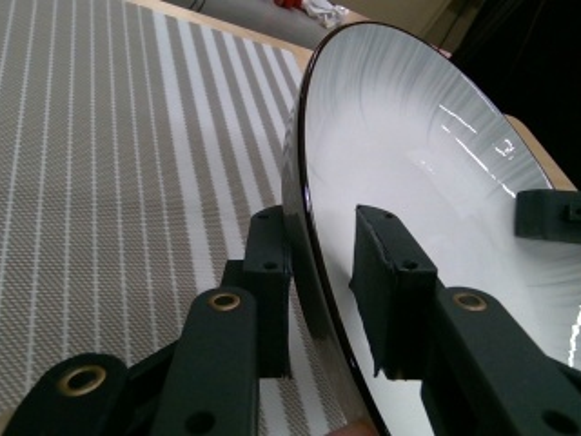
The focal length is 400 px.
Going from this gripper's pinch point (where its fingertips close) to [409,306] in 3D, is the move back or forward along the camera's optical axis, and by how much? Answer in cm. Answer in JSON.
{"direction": "back", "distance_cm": 4.0}

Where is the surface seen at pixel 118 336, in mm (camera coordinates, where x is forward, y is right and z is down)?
(183, -80, 56)

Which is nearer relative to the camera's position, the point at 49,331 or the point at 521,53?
the point at 49,331

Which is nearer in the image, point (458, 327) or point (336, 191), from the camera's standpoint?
point (458, 327)

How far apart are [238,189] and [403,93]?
0.133 metres

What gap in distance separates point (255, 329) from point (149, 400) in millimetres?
20

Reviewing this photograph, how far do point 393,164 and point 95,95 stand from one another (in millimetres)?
204

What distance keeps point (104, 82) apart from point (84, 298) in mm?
161

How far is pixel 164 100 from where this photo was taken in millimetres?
290

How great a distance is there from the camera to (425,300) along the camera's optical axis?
7.3 cm

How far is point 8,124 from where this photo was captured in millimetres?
218

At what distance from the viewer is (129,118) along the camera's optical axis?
264 millimetres

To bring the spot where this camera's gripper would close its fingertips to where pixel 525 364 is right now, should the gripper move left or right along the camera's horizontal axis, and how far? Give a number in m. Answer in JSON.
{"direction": "right", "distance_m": 0.024}

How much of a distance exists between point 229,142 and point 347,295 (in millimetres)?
213

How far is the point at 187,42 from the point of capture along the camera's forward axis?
1.148 feet

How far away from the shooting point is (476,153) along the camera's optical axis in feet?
0.656

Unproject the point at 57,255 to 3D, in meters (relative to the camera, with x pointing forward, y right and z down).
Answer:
(0.190, -0.114, 0.018)

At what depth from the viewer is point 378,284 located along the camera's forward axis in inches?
3.18

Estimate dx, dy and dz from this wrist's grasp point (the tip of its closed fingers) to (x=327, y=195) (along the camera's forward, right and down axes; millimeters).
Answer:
(21, 4, -15)

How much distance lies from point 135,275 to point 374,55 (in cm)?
15.7

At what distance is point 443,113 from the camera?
0.196 metres

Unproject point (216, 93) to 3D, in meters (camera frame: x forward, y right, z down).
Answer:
(0.327, -0.061, -0.103)

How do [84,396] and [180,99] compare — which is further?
[180,99]

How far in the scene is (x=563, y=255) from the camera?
187mm

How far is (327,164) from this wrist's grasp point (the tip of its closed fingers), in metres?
0.041

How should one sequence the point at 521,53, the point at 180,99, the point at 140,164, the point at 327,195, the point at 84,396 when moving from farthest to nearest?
1. the point at 521,53
2. the point at 180,99
3. the point at 140,164
4. the point at 327,195
5. the point at 84,396

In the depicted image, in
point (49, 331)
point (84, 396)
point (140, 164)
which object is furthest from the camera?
point (140, 164)
